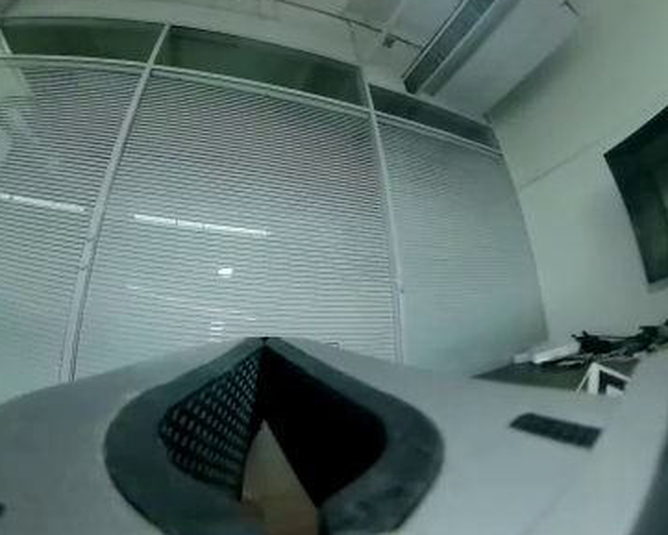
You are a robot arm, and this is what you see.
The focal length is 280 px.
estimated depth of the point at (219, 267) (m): 0.98
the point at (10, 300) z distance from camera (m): 0.59
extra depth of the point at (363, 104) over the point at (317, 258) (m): 0.34
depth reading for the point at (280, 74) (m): 1.31
